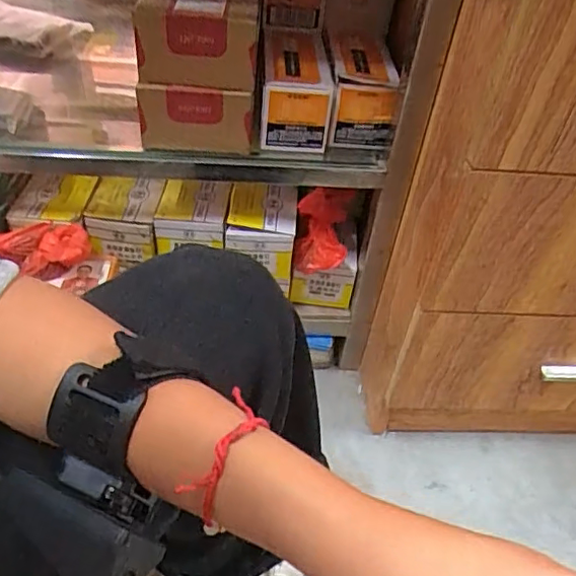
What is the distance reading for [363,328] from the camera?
77.9 centimetres

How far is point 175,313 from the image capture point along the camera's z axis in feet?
0.954

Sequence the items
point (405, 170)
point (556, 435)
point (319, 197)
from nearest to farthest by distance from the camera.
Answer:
point (405, 170) < point (319, 197) < point (556, 435)

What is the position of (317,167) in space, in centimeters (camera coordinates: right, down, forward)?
(3.2, -13.0, 62.6)

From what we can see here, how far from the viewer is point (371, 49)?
0.693 meters

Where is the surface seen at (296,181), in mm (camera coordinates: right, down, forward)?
(9, -114, 617)

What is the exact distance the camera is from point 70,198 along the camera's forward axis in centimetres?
66.9

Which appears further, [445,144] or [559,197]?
[445,144]

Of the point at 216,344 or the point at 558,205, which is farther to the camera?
the point at 558,205

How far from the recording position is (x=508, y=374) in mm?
662

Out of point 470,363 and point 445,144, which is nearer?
point 445,144

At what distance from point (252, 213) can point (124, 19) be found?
39.0cm

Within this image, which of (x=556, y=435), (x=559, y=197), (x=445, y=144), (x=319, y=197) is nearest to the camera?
(x=559, y=197)

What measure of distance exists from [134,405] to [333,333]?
593mm

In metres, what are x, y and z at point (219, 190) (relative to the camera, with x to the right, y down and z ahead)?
(-0.079, -0.112, 0.665)

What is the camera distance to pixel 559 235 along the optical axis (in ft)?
1.710

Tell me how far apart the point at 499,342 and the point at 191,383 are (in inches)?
19.00

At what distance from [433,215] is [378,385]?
10.44 inches

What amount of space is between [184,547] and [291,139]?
40.0 centimetres

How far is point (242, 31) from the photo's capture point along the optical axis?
20.03 inches

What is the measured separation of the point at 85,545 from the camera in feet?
0.731

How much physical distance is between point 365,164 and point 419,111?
0.253 feet

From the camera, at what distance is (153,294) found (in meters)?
0.293
